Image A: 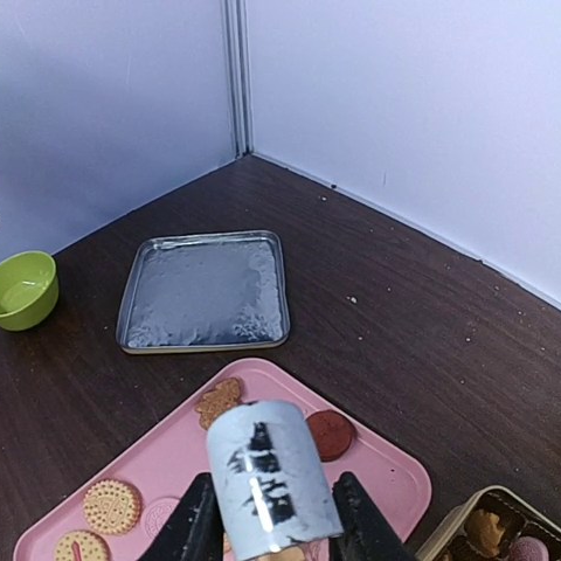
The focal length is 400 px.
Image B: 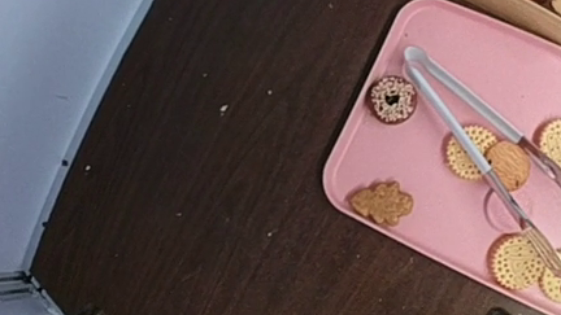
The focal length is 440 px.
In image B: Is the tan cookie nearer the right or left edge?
Right
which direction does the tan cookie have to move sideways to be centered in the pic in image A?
Right
